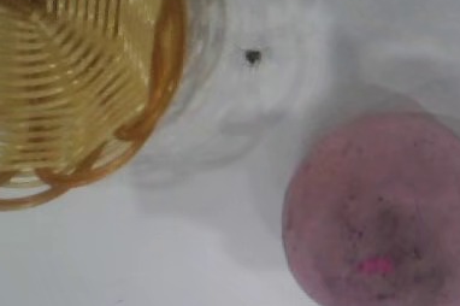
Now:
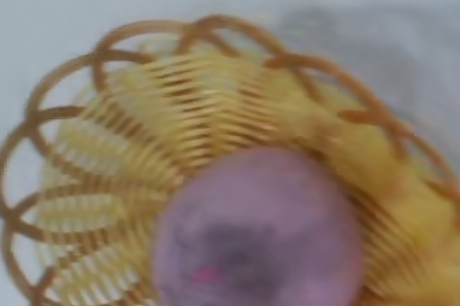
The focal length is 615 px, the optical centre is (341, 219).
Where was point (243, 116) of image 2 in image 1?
out of view
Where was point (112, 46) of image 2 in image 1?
out of view
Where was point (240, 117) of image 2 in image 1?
out of view
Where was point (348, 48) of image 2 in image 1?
out of view
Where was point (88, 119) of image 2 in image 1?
out of view
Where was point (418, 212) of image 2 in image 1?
out of view
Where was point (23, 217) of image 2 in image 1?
out of view
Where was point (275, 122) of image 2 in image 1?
out of view
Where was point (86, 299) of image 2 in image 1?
out of view
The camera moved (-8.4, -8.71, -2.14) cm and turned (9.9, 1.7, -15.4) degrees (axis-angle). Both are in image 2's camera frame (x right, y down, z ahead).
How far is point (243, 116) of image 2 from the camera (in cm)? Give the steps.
Same point in image 1: out of view, so can't triangulate
Depth ≈ 18.8 cm
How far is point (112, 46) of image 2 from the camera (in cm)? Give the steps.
Same point in image 1: out of view, so can't triangulate
Depth ≈ 17.3 cm
